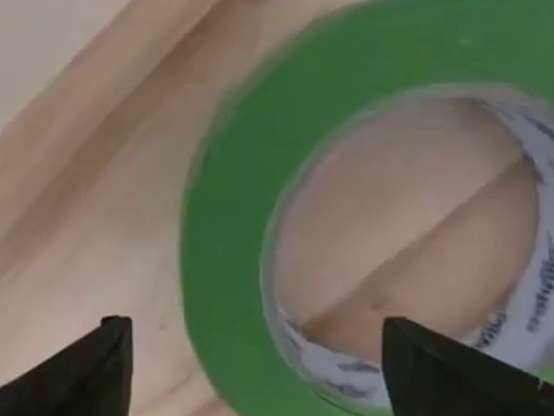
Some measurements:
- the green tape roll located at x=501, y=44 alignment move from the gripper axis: Right 4.5 centimetres / up 5.9 centimetres.
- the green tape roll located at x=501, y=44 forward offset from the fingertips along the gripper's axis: 1.3 centimetres.
